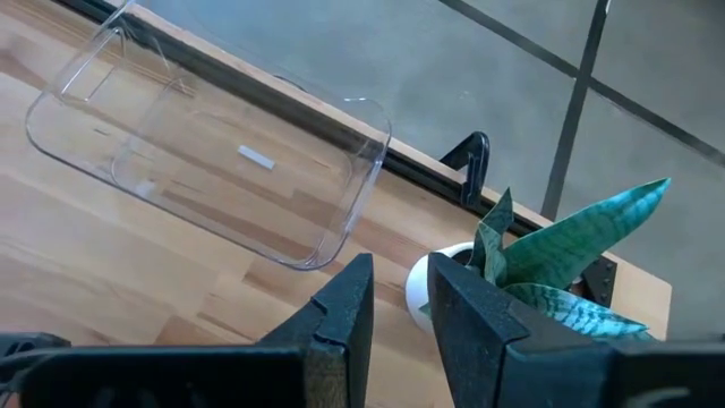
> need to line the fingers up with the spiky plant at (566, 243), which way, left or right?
Right
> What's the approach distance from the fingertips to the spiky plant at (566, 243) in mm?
158mm
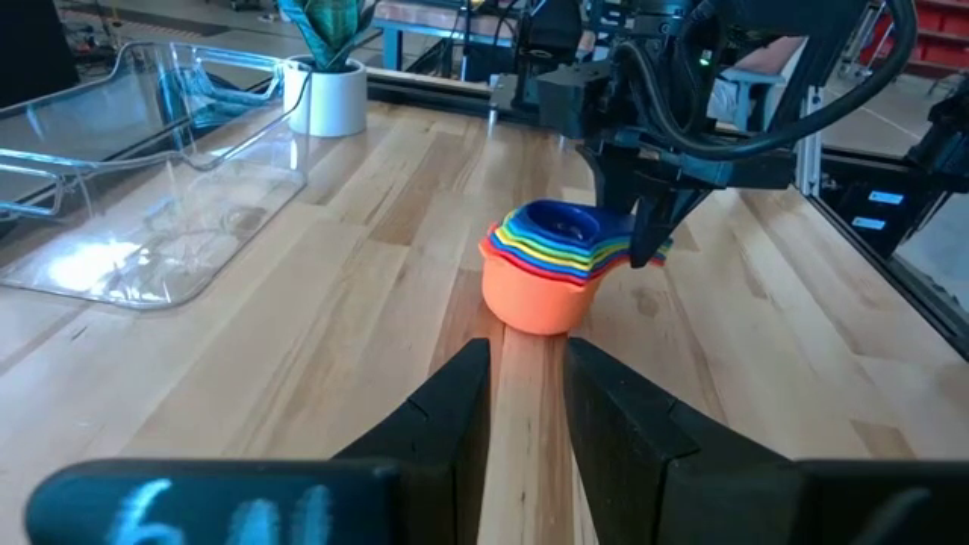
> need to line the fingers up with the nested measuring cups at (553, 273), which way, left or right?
Right
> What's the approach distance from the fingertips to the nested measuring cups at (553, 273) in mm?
191mm
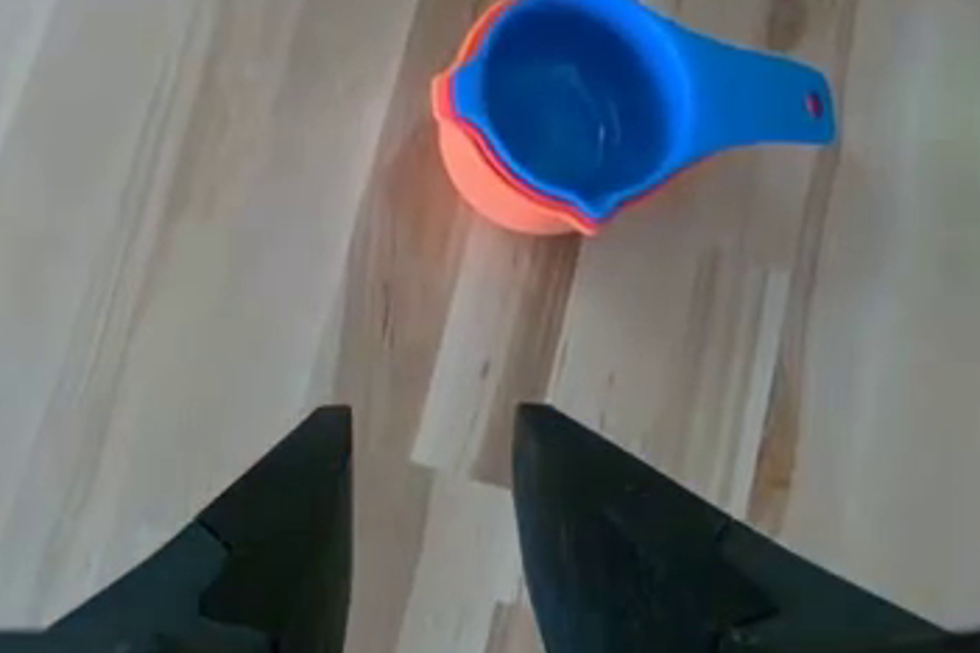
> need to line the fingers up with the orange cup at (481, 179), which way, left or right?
Right
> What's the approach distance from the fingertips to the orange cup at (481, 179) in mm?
215mm
